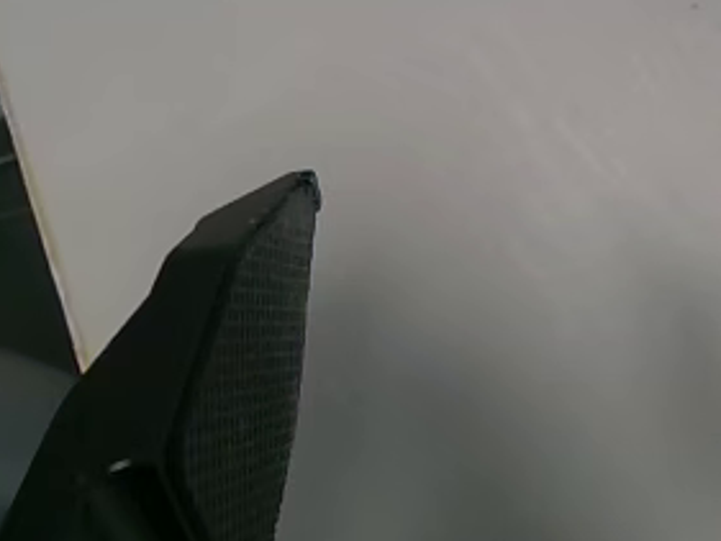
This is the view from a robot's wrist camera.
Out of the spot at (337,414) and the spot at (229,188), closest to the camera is the spot at (337,414).
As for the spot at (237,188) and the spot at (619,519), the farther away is the spot at (237,188).
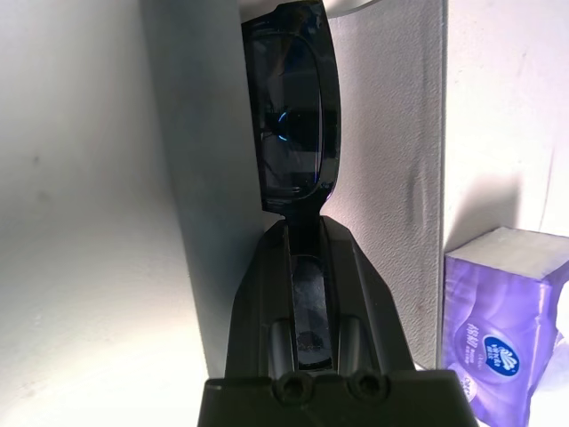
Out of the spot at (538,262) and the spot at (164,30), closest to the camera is the spot at (164,30).
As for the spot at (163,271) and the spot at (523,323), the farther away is the spot at (523,323).
